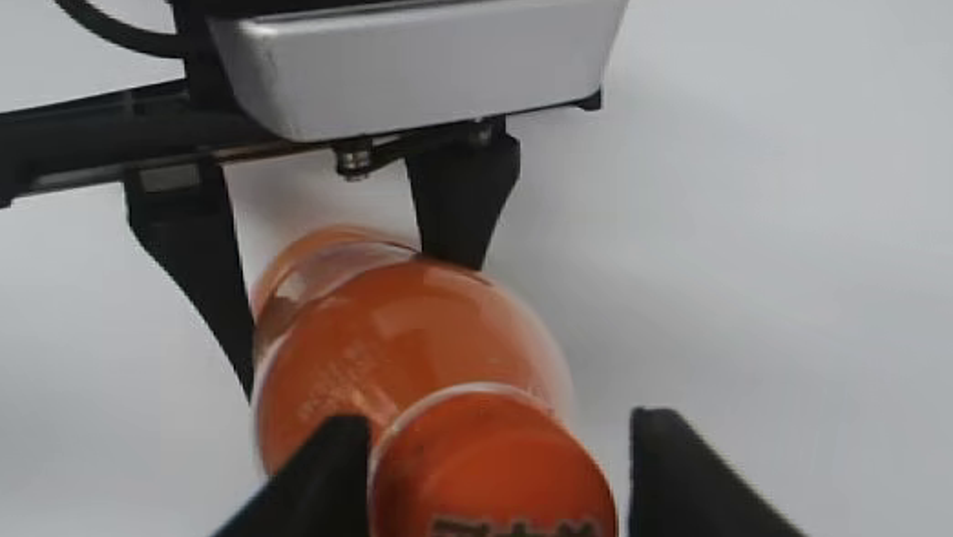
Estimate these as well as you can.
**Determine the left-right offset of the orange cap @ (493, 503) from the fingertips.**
0.2 centimetres to the left

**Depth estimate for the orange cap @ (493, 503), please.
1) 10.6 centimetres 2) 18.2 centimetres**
1)

